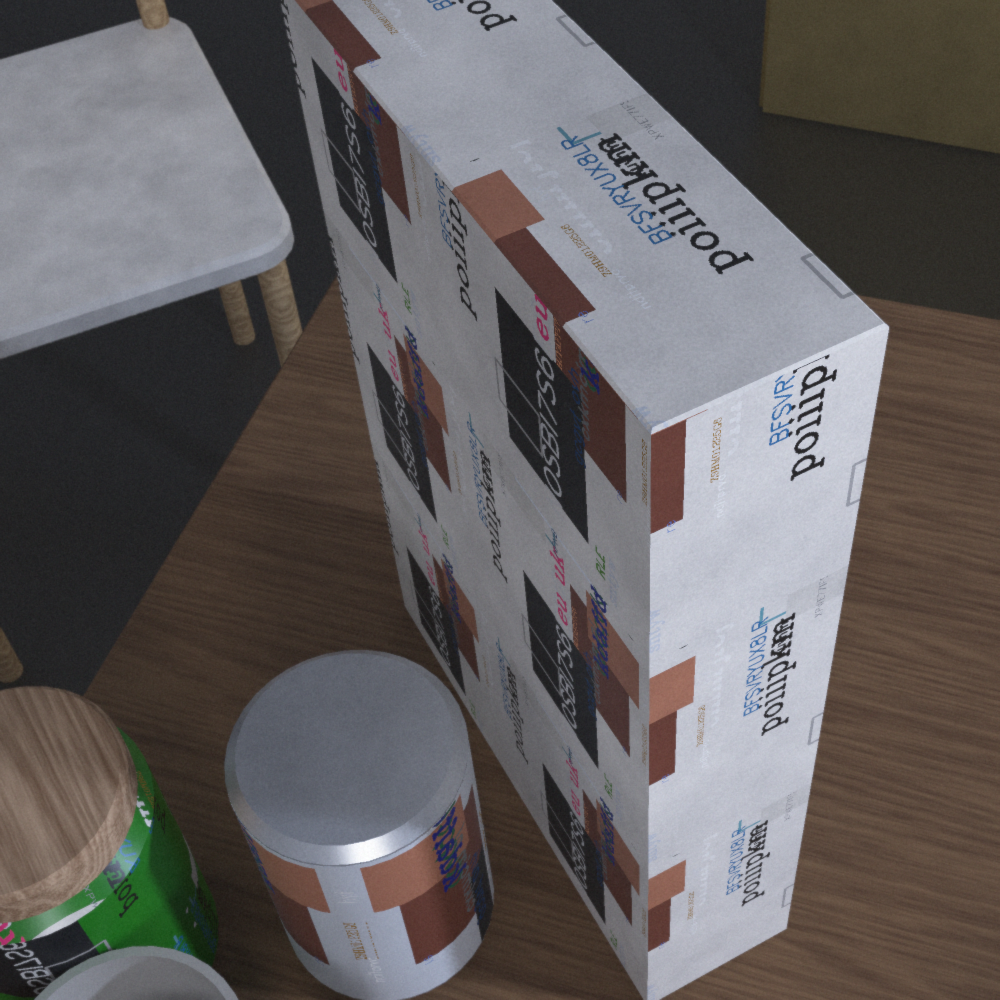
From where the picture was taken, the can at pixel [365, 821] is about 441 millimetres away.
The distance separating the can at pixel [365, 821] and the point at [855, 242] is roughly 1677 millimetres.
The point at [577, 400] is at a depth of 322 millimetres.
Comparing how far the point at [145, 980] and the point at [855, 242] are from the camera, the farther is the point at [855, 242].
